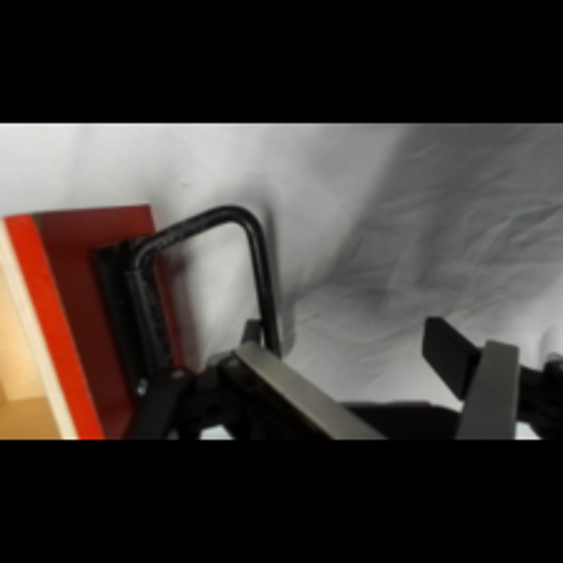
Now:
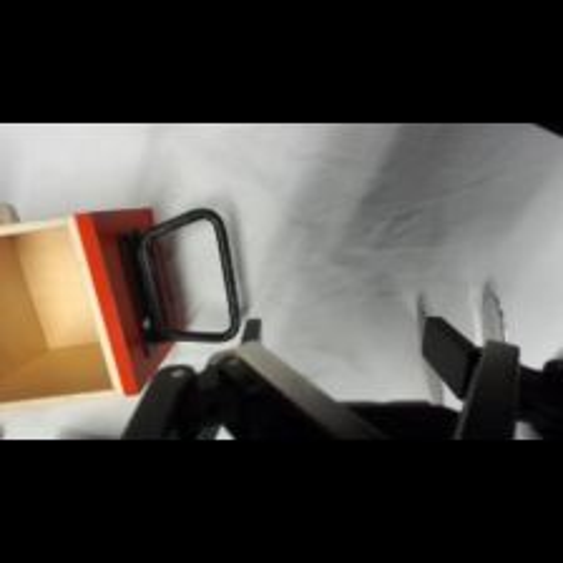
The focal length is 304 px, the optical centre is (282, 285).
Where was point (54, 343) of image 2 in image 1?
[13, 394]
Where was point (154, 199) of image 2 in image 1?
[155, 191]
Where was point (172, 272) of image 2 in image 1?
[180, 297]
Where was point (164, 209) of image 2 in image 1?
[171, 209]
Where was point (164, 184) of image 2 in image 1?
[170, 169]
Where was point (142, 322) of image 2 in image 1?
[136, 384]
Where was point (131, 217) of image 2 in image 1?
[120, 218]
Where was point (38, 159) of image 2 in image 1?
out of view
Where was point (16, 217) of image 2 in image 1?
out of view
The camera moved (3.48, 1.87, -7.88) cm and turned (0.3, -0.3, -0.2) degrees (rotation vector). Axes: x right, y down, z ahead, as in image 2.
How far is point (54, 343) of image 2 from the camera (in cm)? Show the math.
Same point in image 1: (13, 394)
Lens distortion: small
With the camera's turn undone = (13, 394) rotated by (-0.3, 0.3, 0.2) degrees = (15, 394)
Shift in y = 394 − 343 = 51 px
Pixels from centre = 394 − 285 = 109 px
Depth = (focal length × move down − pixels from centre × move ahead) / shift = (304 × 1.87 − 109 × (-7.88)) / 51 = (568.48 − (-858.92)) / 51 = 1427.4 / 51 = 28.0 cm
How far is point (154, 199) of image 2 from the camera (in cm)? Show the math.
Same point in image 1: (155, 191)
Lens distortion: small
With the camera's turn undone = (155, 191) rotated by (-0.3, 0.3, 0.2) degrees = (157, 193)
Shift in y = 193 − 199 = -6 px, too small to triangulate
Depth ≈ 24.4 cm
